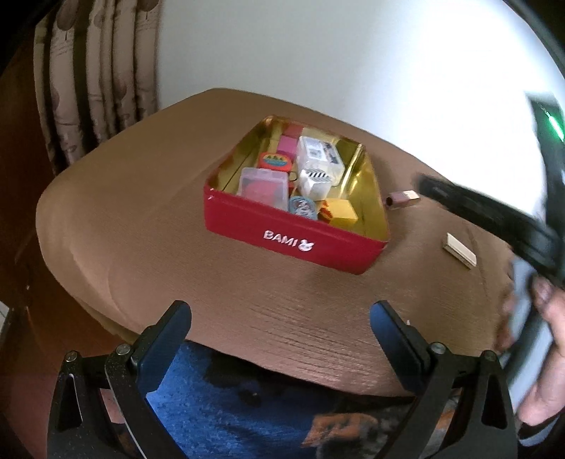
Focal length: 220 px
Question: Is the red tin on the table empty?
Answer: No, it has several small items inside it.

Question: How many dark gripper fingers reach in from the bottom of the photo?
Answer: Two fingers.

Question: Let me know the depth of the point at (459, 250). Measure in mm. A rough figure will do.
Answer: 288 millimetres

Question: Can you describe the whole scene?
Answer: A red tin filled with small, colourful items sits on a brown table with a rounded edge, and a few more small items lie on the table nearby. Two dark gripper fingers reach in from the bottom of the view. On the right, a hand is beside a blurred dark device, and there is a curtain at the upper left.

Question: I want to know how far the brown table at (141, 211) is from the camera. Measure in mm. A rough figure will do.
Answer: 232 millimetres

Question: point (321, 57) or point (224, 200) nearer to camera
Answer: point (224, 200)

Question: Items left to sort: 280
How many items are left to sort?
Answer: 280 items.

